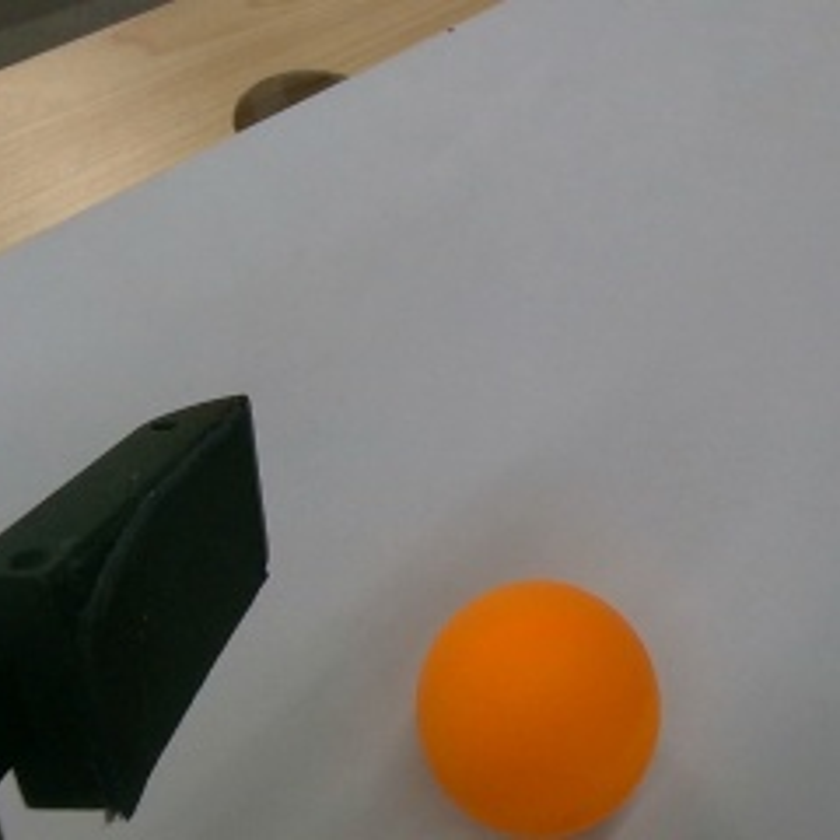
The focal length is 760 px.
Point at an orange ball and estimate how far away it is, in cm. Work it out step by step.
Location: (537, 701)
Edge pixels: (418, 710), (659, 710)
Span in pixels = 659 − 418 = 241 px
Physical span ≈ 3.9 cm
Distance = focal length × physical span ÷ span in pixels = 760 × 3.9 ÷ 241 = 12.3 cm
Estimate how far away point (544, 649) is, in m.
0.117
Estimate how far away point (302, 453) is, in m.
0.169
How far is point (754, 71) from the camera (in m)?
0.259
